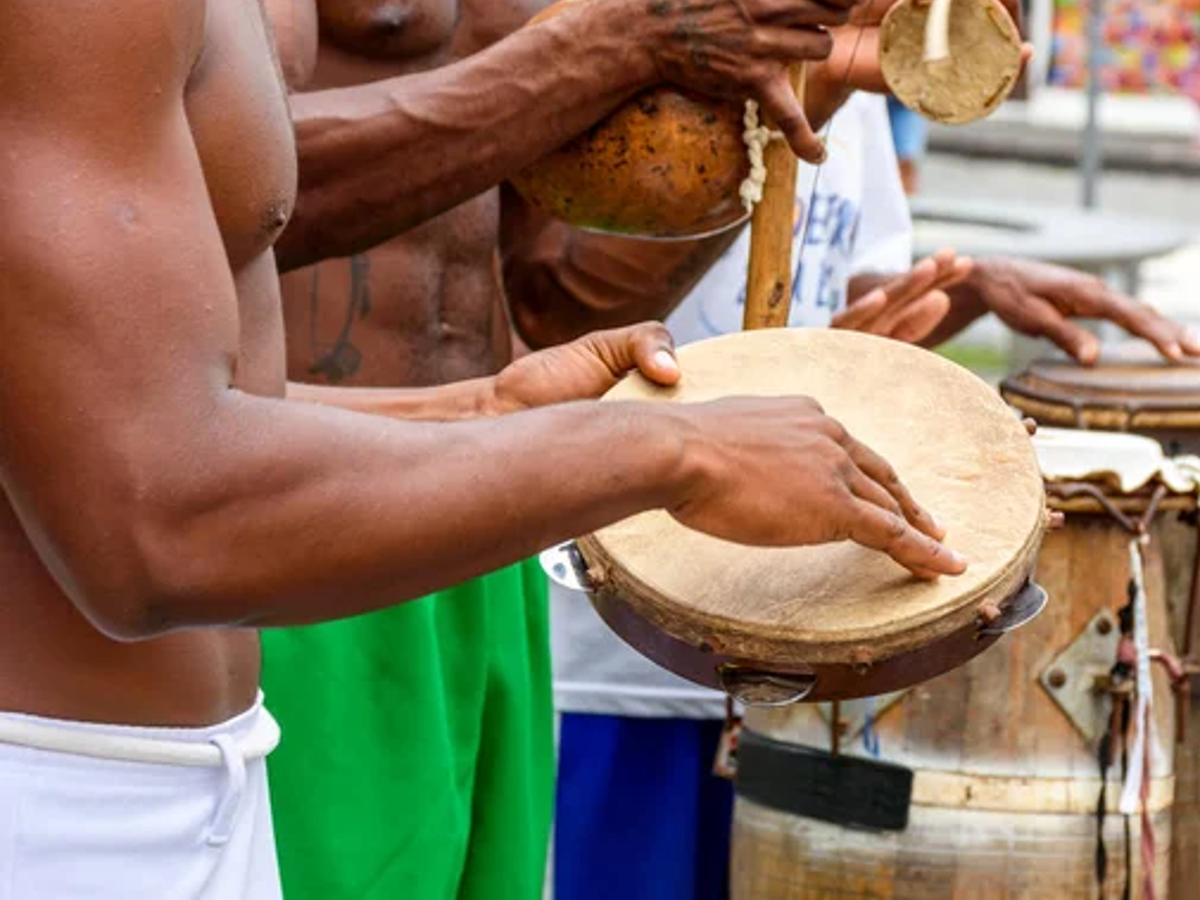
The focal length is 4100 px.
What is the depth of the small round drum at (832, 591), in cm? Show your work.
Edges: (539, 556), (1037, 553)
Real size ≈ 39.2 cm
Size in pixels = √((1037 − 539)² + (556 − 553)²) = 498 px
Depth = focal length × real size / size in pixels = 4100 × 39.2 / 498 = 322.7 cm
